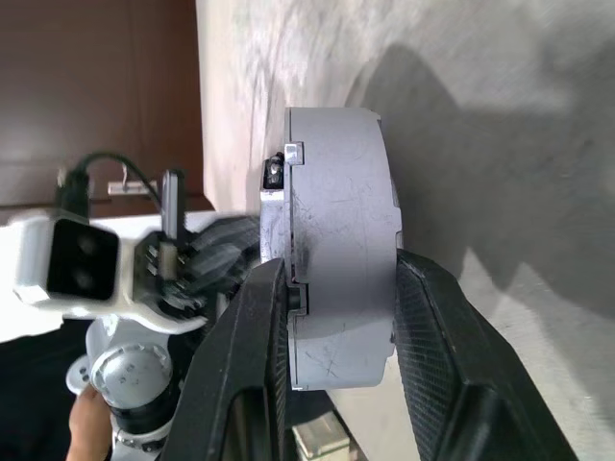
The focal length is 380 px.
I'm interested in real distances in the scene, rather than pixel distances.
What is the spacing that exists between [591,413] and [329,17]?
0.621 ft

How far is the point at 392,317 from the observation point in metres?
0.094

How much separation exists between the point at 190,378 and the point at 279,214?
5.1 centimetres

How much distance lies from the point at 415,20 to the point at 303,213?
0.085 m

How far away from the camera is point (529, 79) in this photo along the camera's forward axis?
0.306 feet

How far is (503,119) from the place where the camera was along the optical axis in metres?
0.102

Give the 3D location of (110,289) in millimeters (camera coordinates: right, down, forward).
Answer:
(-104, 31, 202)

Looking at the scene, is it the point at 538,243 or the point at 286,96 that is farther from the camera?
the point at 286,96

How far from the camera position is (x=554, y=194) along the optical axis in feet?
0.301

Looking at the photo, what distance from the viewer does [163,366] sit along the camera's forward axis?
327 millimetres

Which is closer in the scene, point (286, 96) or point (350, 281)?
point (350, 281)

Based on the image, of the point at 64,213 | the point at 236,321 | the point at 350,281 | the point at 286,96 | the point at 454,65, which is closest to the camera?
the point at 236,321

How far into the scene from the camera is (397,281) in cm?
9.1

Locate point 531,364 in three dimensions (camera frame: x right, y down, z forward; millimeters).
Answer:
(64, 37, 105)

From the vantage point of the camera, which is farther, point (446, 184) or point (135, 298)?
point (135, 298)

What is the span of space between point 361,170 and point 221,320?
0.053m

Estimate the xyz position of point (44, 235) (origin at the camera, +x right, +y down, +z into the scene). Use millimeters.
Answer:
(-125, 2, 181)

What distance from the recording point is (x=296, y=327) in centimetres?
9.5

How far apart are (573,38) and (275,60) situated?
0.221m

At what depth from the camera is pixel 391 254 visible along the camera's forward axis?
3.59 inches

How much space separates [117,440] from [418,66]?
0.375 m

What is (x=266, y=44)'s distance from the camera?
0.284 m

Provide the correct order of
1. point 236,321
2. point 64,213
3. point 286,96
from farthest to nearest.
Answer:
point 286,96, point 64,213, point 236,321
